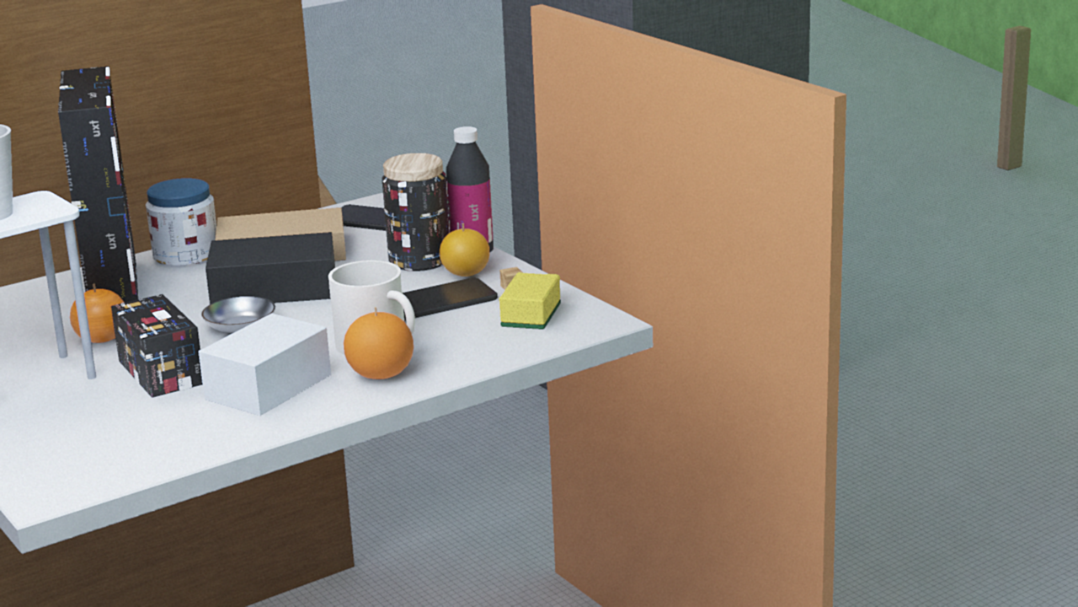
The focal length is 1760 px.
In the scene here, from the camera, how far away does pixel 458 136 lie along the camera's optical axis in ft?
7.573

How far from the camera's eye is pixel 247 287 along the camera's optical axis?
7.281ft

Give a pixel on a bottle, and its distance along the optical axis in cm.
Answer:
[469,186], 231.7 cm

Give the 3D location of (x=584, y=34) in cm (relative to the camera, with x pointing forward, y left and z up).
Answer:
(257.8, -6.7, 39.2)

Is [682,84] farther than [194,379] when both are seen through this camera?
Yes

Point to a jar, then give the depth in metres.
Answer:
(181, 222), 2.333 metres

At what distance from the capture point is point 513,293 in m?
2.126

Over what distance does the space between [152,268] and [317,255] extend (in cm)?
27.5

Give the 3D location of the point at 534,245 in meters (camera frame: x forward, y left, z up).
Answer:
(3.630, 0.010, 0.119)

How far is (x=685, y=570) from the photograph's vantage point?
271.2 centimetres

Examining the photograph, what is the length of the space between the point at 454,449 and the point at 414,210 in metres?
1.296

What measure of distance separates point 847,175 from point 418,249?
286.3cm

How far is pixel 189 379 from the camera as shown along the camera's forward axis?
2.002m

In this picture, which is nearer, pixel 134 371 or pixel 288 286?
pixel 134 371

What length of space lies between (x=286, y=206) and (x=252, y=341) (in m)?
0.870

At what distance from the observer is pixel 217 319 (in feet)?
7.122

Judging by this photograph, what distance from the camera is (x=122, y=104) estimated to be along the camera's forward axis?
260.4cm

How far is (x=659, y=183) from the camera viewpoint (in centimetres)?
251.6
